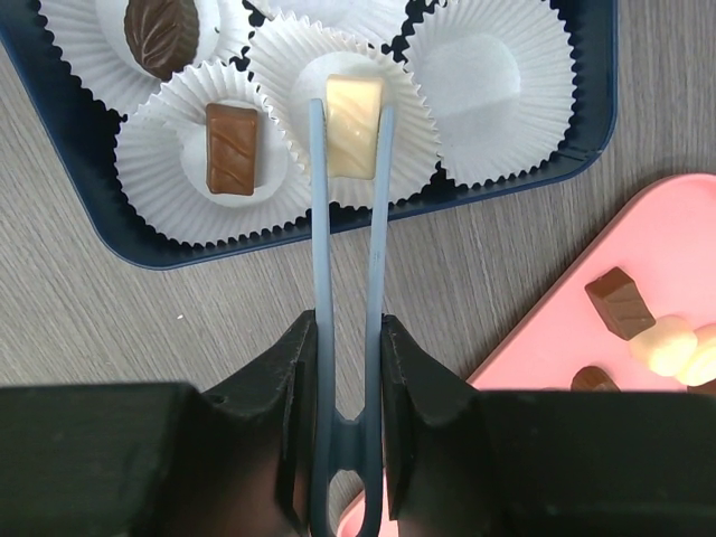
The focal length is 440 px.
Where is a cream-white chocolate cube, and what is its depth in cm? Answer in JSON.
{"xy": [354, 97], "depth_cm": 14.6}
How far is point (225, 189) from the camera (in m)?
0.183
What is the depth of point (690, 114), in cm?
20.3
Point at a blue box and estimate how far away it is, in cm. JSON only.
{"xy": [81, 128], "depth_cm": 14.8}
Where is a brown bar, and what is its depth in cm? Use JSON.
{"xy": [232, 128], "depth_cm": 17.4}
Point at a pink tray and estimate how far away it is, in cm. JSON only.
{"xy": [660, 239], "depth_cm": 22.3}
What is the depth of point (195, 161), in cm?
19.0
